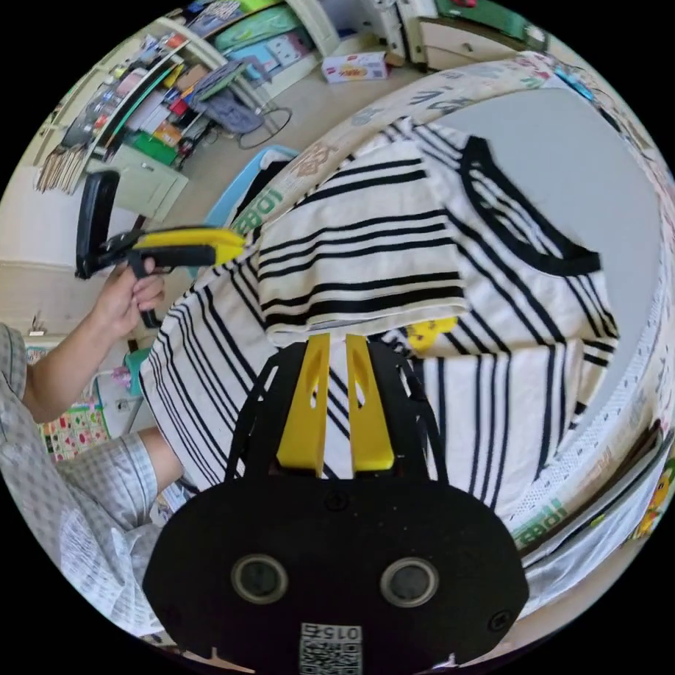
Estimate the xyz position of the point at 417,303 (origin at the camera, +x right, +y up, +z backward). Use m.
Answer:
(0.103, 0.045, -0.255)

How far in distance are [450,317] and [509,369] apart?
11.2cm

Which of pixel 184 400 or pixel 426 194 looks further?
pixel 184 400

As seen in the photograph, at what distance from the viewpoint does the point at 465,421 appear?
0.783 ft

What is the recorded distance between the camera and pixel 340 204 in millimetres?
294

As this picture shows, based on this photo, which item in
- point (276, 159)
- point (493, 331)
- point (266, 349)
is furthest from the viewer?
point (276, 159)

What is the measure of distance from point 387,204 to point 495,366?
10.88 inches

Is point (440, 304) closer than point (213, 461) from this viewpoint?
Yes

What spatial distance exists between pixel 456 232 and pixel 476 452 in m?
0.315

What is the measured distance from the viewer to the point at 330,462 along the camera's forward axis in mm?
301

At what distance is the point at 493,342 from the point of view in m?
0.227

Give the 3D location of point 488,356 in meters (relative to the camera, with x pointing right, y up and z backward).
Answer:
(0.199, -0.024, -0.229)

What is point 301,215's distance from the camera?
0.314 meters

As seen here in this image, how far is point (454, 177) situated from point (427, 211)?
0.278 ft

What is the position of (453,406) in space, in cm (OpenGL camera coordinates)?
(15.7, -9.3, -24.4)

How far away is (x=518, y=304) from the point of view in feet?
0.700

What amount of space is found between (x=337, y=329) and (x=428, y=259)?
0.160 metres

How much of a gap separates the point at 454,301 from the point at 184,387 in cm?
57.8

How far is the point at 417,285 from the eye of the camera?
0.256m

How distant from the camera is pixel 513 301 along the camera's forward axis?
0.708 ft

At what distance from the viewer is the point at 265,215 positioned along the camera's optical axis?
361mm

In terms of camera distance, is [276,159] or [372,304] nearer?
[372,304]

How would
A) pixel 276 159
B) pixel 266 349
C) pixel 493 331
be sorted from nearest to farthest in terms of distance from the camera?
pixel 493 331, pixel 266 349, pixel 276 159
